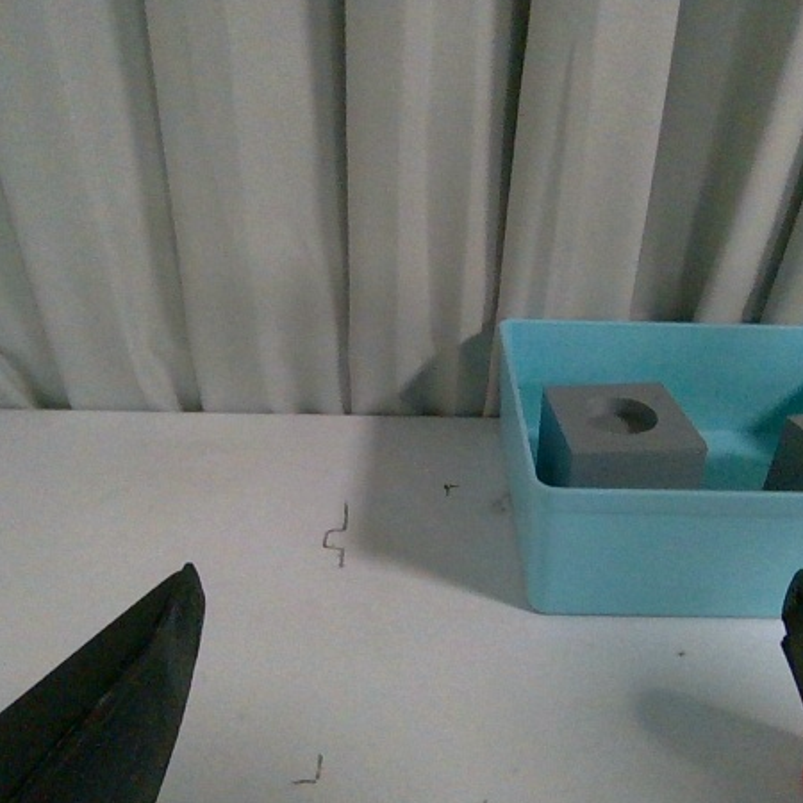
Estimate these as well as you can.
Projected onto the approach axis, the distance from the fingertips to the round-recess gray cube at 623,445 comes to 30.4 cm.
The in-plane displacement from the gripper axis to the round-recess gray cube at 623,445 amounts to 12.3 cm right and 16.3 cm down.
